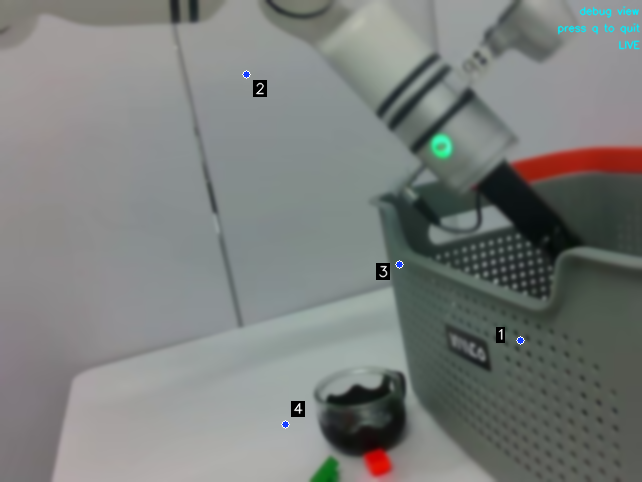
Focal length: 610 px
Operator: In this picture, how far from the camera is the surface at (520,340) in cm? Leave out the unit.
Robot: 37.4
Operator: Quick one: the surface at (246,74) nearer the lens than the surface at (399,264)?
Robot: No
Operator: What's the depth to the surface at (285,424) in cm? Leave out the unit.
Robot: 60.5
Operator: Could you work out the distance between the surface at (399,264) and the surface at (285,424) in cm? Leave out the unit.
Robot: 20.7
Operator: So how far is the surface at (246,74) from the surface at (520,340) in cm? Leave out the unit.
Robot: 59.4
